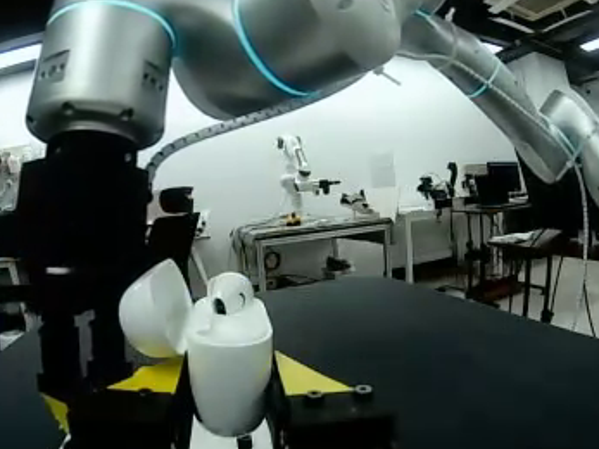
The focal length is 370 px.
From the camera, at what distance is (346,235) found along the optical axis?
104.95 inches

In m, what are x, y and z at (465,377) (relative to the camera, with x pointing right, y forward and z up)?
(0.161, 0.297, -0.141)

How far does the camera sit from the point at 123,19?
17.5 centimetres

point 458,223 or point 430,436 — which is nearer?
point 430,436

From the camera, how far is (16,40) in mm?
2039

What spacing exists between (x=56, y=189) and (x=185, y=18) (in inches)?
5.40

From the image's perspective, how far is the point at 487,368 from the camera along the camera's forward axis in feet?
0.99

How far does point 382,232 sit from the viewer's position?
8.497 ft

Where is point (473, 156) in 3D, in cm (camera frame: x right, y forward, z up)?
(202.0, 378.8, 75.2)

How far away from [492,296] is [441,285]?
2.184ft

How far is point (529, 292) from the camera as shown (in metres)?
0.98

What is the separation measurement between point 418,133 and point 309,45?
3.70 m

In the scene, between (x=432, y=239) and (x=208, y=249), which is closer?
(x=208, y=249)

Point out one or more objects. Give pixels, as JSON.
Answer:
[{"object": "case", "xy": [228, 361]}]

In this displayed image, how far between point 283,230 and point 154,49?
2.15m

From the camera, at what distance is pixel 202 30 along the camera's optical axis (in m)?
0.21

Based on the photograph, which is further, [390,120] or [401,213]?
[390,120]

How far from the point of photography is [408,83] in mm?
3595
